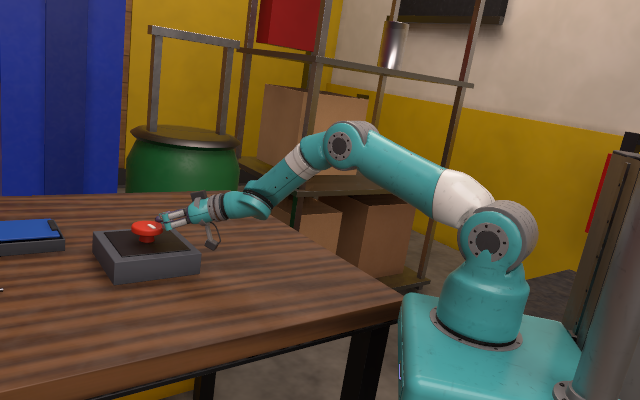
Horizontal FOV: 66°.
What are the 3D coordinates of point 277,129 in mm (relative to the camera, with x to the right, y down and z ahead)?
(-236, -391, 2728)

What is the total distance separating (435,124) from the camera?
173.66 inches

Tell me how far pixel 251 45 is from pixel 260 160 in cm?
66.4

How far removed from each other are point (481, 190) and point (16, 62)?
4.835ft

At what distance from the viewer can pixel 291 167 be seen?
94.1 cm

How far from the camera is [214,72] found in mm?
4813

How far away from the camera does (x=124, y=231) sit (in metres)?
1.106

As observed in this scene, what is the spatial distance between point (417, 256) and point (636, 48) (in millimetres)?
2064

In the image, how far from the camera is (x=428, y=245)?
3.228 metres

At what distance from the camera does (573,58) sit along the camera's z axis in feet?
11.439

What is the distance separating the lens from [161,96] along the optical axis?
4578 mm

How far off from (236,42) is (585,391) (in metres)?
2.227

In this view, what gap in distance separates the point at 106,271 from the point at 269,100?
1.923 metres

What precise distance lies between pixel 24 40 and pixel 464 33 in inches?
140.27

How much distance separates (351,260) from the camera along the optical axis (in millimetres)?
3110

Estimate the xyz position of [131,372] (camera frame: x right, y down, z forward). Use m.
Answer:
(-0.287, 0.262, 0.748)

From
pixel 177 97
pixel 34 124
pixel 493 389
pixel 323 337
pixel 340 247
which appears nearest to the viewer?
pixel 493 389

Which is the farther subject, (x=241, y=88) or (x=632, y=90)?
(x=632, y=90)

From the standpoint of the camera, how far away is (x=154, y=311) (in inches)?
35.20

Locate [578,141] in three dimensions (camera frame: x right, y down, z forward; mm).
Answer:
(1800, -407, 3421)

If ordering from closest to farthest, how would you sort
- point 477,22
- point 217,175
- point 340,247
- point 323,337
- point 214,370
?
point 214,370
point 323,337
point 217,175
point 477,22
point 340,247

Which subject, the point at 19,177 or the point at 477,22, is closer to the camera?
the point at 19,177

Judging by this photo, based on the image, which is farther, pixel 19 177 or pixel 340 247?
pixel 340 247
